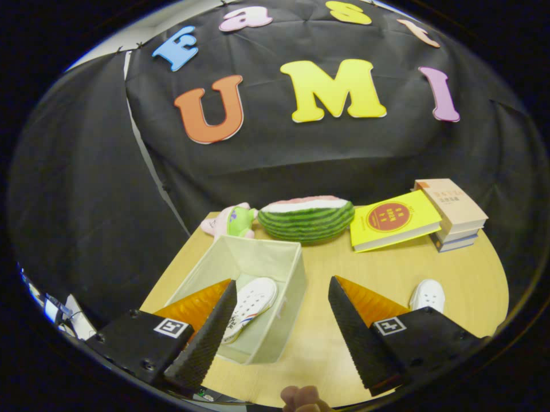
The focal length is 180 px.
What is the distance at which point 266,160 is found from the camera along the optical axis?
2.267 feet

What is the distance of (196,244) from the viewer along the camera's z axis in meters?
0.683

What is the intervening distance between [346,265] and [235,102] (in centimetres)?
74.0

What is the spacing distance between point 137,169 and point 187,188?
0.309 m

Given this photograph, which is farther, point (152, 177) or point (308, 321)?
point (152, 177)

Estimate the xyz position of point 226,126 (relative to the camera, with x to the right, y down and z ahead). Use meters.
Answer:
(-0.193, -0.360, 0.645)

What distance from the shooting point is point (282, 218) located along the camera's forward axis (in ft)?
1.640

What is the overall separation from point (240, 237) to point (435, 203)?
1.809ft

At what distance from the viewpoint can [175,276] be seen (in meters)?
0.504

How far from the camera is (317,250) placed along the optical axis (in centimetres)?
53.9

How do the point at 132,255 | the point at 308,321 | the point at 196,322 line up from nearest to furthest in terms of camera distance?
1. the point at 196,322
2. the point at 308,321
3. the point at 132,255

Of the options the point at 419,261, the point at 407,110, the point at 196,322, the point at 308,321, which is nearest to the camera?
the point at 196,322

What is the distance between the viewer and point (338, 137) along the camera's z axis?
0.583m

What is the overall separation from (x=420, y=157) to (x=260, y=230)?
710 millimetres

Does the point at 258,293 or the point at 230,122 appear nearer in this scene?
the point at 258,293

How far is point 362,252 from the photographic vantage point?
0.486 meters

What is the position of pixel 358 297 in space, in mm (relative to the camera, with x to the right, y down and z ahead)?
(56, 72, 101)

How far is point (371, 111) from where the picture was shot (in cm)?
49.9

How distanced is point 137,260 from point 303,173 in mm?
925

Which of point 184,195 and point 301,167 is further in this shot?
point 184,195

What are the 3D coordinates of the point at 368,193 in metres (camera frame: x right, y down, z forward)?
(0.371, -0.060, 0.670)

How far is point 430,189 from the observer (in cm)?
44.2

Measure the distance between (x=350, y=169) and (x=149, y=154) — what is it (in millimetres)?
990
